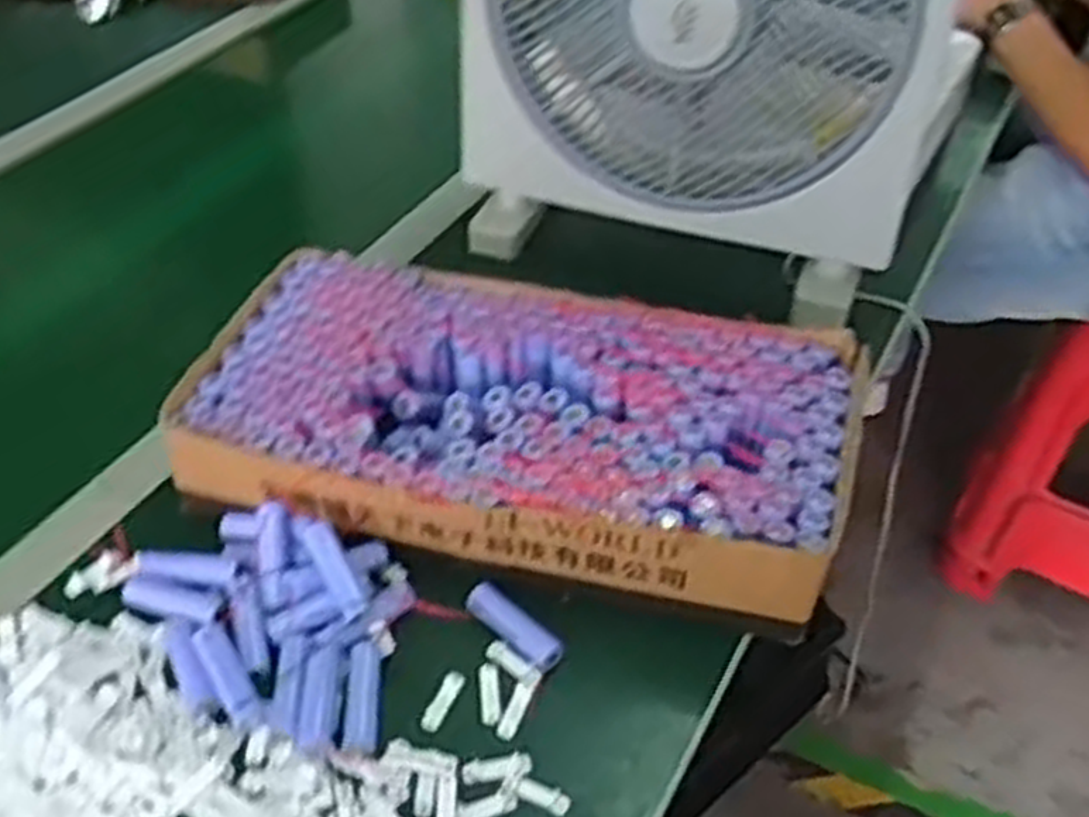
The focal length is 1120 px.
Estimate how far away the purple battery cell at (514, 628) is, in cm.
67.9
